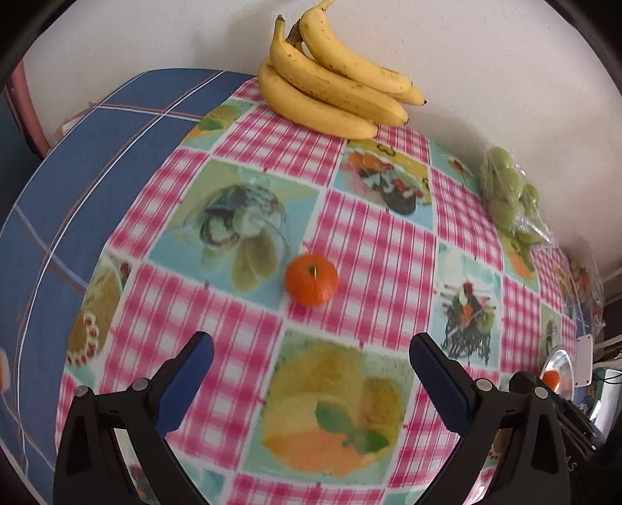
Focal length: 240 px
> Find the depth of pixel (137, 351). Give it in centimeters.
around 13 centimetres
> Pixel (183, 244) from the loose orange at pixel (311, 279), distance, in centimeters?
around 11 centimetres
> Need depth of the loose orange at pixel (311, 279) from the camera. Give it in centimeters.
around 15 centimetres
> how far away is pixel (202, 447) from the camera in this shot
Give it in centimeters.
around 12 centimetres
> Distance, pixel (416, 74) to pixel (325, 472), in centimeters?
around 46 centimetres
> What is the distance between the camera and pixel (325, 472), in centimeters?
around 13 centimetres
> closer one? pixel (439, 98) / pixel (183, 244)
pixel (183, 244)
> distance camera pixel (208, 345)
Give it in centimeters.
around 10 centimetres
